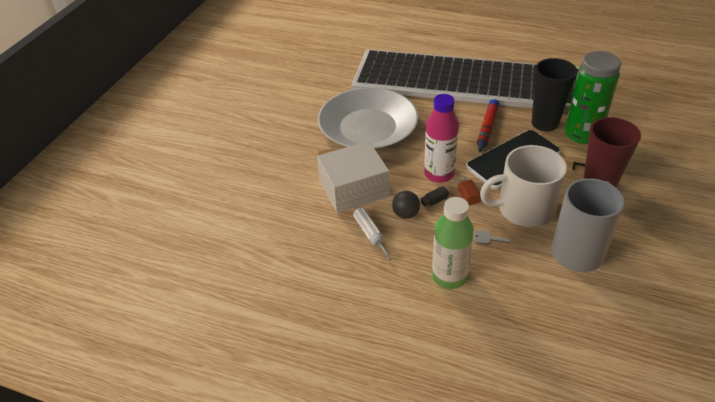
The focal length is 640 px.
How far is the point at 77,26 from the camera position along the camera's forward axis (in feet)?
3.73

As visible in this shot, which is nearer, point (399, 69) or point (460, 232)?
point (460, 232)

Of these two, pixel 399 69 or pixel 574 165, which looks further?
pixel 399 69

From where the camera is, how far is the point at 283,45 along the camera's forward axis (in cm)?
134.0

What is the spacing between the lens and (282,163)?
3.511 feet

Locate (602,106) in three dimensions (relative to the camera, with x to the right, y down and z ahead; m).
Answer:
(0.391, -0.151, 1.013)

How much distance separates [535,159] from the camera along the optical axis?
958mm

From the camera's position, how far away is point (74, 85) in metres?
1.16

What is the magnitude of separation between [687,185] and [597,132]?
177mm

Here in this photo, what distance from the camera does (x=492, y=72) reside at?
1.21 meters

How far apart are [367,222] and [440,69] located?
0.43 meters

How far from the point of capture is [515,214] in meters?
0.94

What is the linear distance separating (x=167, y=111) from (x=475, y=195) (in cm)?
60.2

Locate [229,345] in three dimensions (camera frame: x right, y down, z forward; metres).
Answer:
(-0.165, 0.187, 0.820)

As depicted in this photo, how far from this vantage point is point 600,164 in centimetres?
93.6

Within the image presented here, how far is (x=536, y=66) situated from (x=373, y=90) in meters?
0.29
